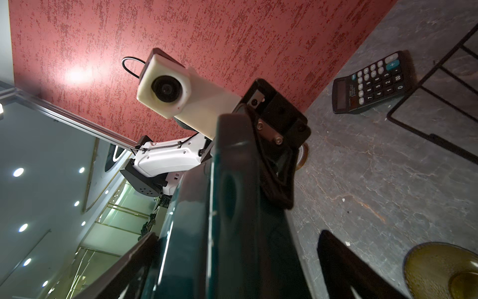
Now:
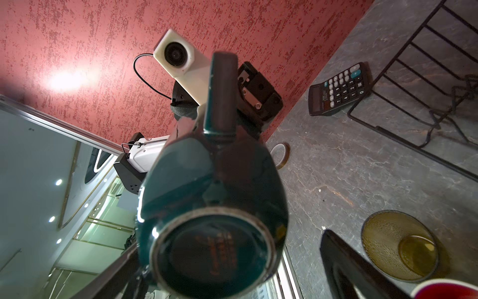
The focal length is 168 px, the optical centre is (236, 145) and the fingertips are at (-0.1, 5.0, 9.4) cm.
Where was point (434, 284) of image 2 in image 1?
out of view
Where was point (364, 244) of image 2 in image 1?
[407, 280]
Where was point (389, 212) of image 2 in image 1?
[443, 245]
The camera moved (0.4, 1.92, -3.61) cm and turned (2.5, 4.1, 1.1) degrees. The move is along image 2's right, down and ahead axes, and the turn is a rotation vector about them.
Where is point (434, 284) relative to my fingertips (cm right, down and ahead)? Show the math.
In image 1: out of view, so can't triangulate
Depth by eye ≈ 16.8 cm
Right of the camera ≈ 19.9 cm
Down from the camera ≈ 13.0 cm
From the fingertips = (right, down, depth) - fingertips = (19.9, 13.0, 16.8) - (-0.1, 5.0, 9.4) = (20.0, 8.0, 7.4) cm
Would the fingertips close on that exact spot? no
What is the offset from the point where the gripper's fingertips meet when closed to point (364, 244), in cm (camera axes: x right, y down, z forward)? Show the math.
In image 1: (407, 280)
Lens distortion: small
Corrected for the turn = (407, 280) rotated by (-2.5, -4.1, -1.1) degrees = (392, 280)
Parallax in y = 280 - 244 = 36 px
Pixels from centre = 280 - 145 = 135 px
Depth = (focal length × move down - pixels from centre × move ahead) / parallax = (168 × 1.92 - 135 × (-3.61)) / 36 = (322.56 - (-487.35)) / 36 = 809.91 / 36 = 22.5 cm
Right of the camera ≈ 17.3 cm
Down from the camera ≈ 12.5 cm
From the fingertips = (right, down, depth) - fingertips = (17.3, 12.5, 22.5) - (-0.1, 5.0, 9.4) = (17.4, 7.5, 13.1) cm
Would the fingertips close on that exact spot? no
